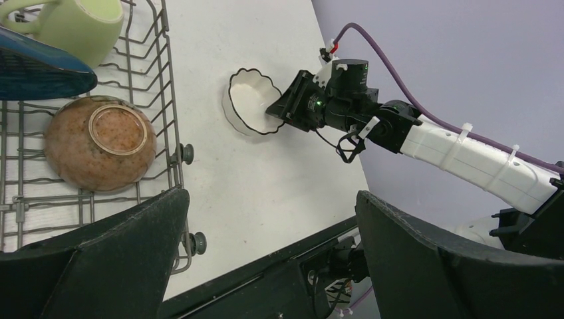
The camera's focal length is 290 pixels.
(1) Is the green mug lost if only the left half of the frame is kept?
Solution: no
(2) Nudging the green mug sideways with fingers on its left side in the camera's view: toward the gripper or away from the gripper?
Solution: toward the gripper
